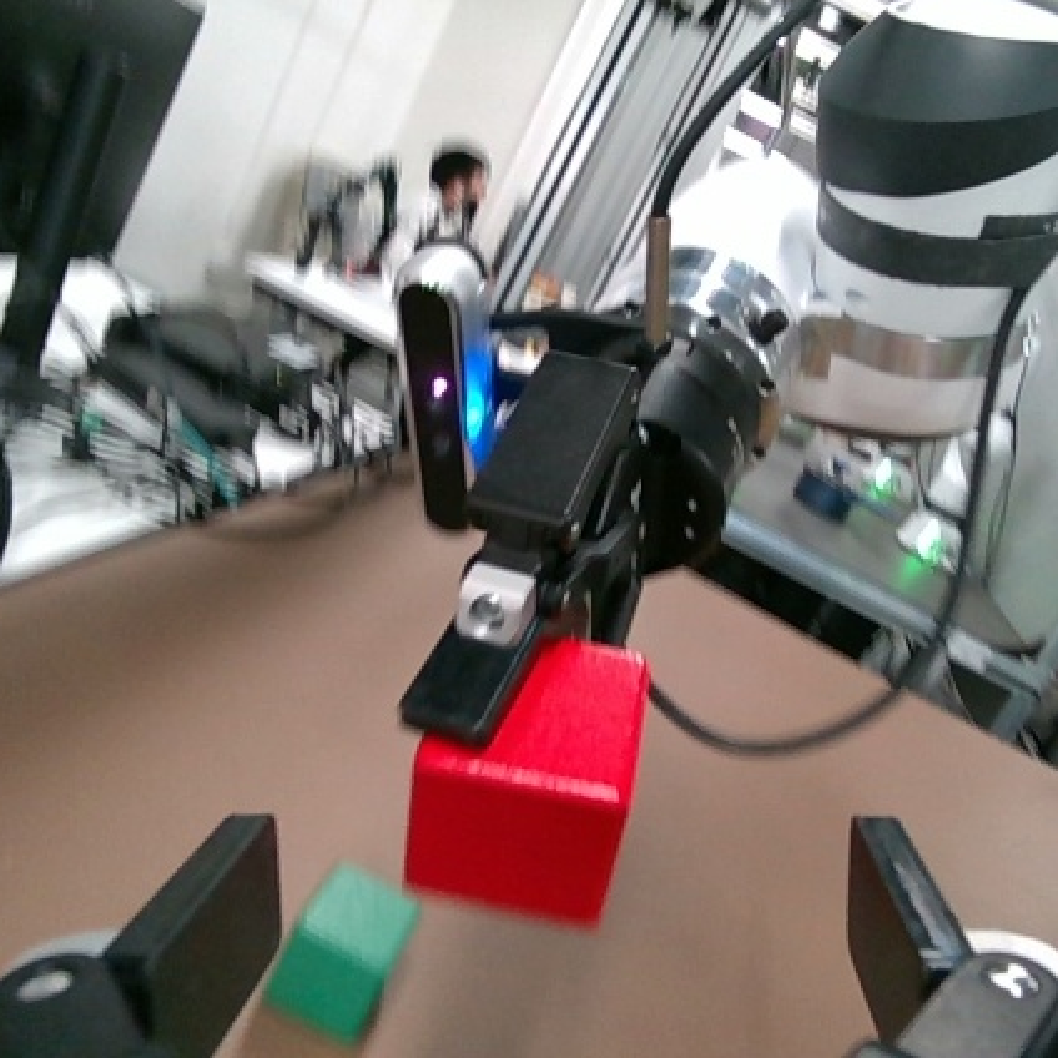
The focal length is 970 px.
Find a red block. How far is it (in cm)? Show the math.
Pixel: (527, 782)
Endpoints: (494, 906), (555, 641)
Apparent span = √((555 − 494)² + (906 − 641)²) = 272 px
Physical span ≈ 8.0 cm
Depth = focal length × physical span / apparent span = 970 × 8.0 / 272 = 28.5 cm
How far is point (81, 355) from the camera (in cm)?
104.0
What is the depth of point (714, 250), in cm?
43.3
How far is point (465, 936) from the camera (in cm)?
56.1
